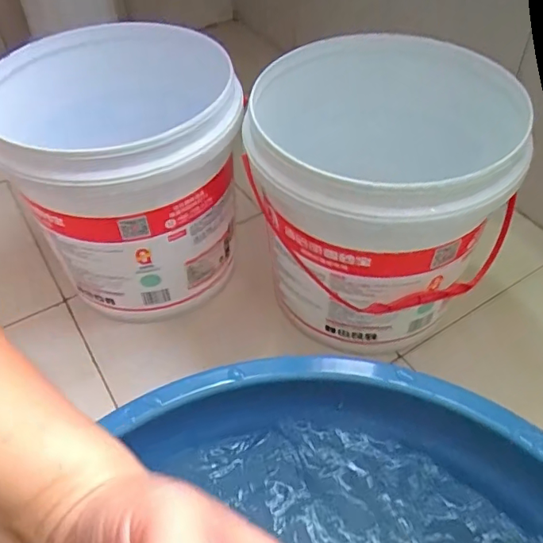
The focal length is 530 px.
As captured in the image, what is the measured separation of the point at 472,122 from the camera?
633 millimetres

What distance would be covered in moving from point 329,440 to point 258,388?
7.3 cm

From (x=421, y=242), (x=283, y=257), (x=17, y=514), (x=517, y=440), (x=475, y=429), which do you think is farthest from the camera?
(x=283, y=257)

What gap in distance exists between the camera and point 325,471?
418 millimetres

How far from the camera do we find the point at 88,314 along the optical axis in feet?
2.243

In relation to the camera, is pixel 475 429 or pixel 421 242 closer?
pixel 475 429

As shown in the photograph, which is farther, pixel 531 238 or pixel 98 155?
pixel 531 238

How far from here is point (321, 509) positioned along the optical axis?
0.401 meters

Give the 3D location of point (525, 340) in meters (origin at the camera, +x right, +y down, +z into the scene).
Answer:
(0.291, 0.080, 0.606)

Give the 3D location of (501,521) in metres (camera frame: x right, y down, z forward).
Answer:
(0.173, 0.188, 0.397)

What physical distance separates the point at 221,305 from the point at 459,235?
0.319 m

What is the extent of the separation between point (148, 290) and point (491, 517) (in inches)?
16.05

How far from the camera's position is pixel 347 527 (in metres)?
0.392

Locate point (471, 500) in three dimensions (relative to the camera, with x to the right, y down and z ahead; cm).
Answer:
(15.5, 17.7, 40.9)

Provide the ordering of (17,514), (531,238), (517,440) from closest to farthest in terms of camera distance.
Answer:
1. (17,514)
2. (517,440)
3. (531,238)

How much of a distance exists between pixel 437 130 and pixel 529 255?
0.218 m

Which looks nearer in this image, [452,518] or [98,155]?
[452,518]

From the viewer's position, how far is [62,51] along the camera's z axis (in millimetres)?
627

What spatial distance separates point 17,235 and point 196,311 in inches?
13.30

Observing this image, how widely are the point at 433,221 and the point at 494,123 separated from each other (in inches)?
10.20

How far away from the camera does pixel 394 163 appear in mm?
656

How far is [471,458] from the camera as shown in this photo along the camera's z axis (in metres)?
0.417

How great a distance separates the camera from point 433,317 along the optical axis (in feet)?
1.960
